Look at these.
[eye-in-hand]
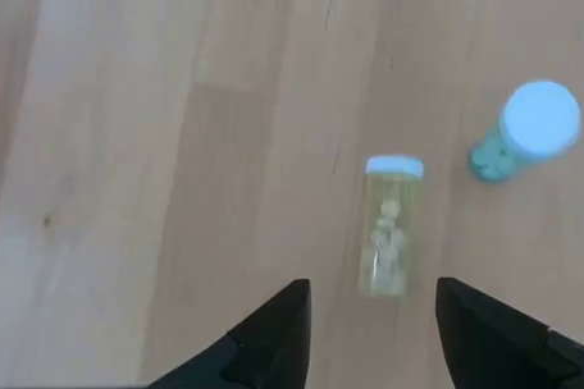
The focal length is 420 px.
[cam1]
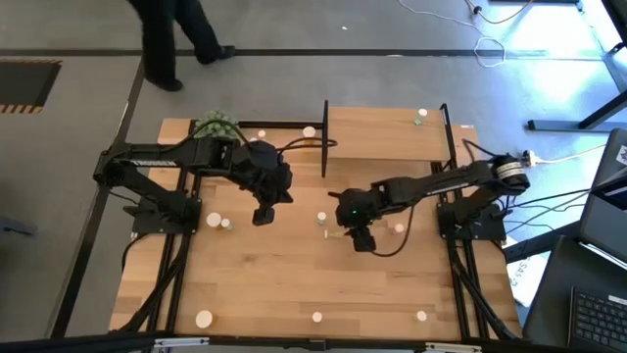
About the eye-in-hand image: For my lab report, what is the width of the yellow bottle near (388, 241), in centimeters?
Probably around 2.5cm.
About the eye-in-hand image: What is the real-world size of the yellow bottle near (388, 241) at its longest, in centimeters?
Probably 6.8cm.
